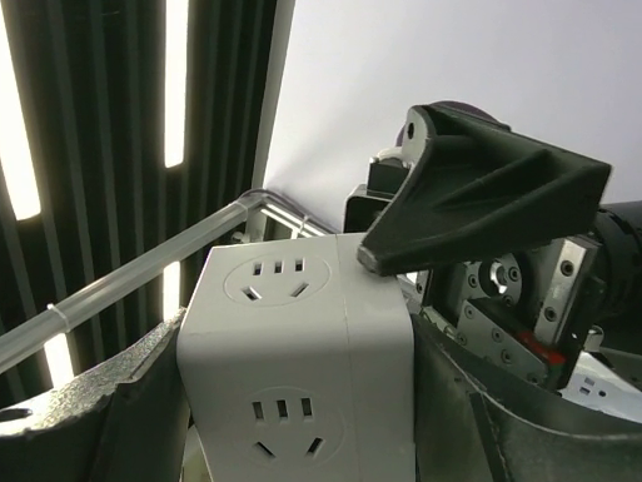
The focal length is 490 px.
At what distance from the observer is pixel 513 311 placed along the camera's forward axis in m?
0.211

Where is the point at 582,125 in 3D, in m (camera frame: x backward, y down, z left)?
(-0.638, -0.147, -0.335)

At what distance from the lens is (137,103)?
2398 millimetres

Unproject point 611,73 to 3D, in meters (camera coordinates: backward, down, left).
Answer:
(-0.599, -0.201, -0.348)

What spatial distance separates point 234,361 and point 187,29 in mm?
2624

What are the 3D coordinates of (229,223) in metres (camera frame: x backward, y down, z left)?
(-1.000, -0.035, 0.187)

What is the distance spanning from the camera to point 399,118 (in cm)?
80.0

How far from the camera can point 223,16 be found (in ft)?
8.690

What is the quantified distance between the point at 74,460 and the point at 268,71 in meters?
3.372

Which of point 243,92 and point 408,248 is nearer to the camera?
point 408,248

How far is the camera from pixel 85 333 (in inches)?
114.10

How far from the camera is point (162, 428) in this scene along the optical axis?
4.16 inches

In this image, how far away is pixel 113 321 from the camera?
10.132 ft

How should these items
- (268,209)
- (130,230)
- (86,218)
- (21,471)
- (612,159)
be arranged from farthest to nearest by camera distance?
1. (130,230)
2. (86,218)
3. (268,209)
4. (612,159)
5. (21,471)

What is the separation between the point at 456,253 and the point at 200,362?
0.073m

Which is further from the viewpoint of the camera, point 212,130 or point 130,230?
point 212,130

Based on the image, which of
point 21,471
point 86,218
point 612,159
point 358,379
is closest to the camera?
point 21,471

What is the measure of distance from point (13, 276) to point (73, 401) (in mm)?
2628

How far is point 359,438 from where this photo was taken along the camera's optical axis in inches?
4.96

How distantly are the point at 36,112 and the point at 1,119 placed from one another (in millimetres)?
198

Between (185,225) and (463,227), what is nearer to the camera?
(463,227)

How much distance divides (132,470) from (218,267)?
0.069 meters

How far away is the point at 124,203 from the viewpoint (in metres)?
2.747
